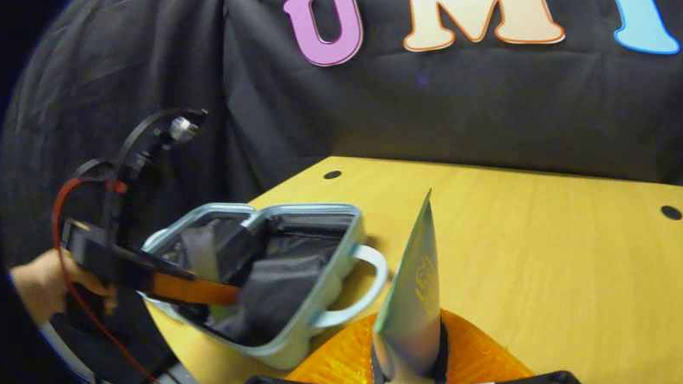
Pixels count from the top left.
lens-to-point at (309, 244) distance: 51.2 cm
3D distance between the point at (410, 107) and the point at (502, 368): 68.0 cm
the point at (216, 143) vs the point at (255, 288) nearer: the point at (255, 288)
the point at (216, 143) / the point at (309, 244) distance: 70.2 cm
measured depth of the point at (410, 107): 65.7 cm
